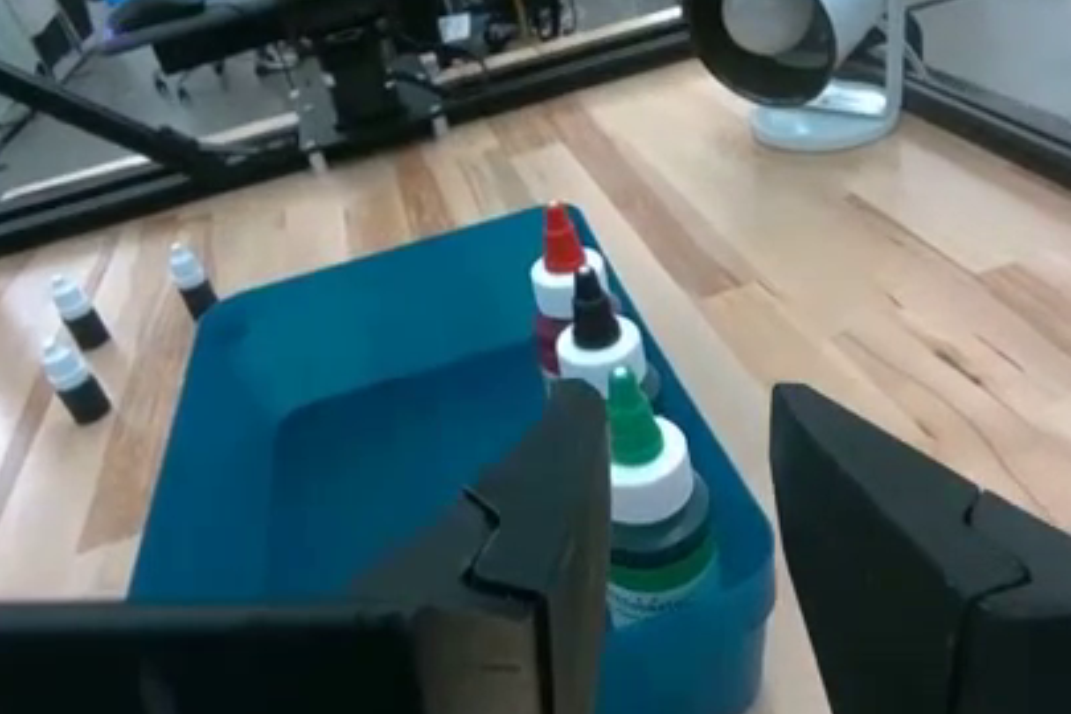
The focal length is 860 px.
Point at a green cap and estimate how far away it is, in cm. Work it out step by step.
Location: (638, 442)
Edges: (632, 375), (638, 462)
Apparent size = sqrt((638 - 632)**2 + (462 - 375)**2) = 87 px
Real size ~ 2.3 cm
Distance = focal length * real size / apparent size = 860 * 2.3 / 87 = 22.7 cm
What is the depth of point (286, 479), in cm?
39.6
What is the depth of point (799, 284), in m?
0.457
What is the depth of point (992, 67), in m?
2.985
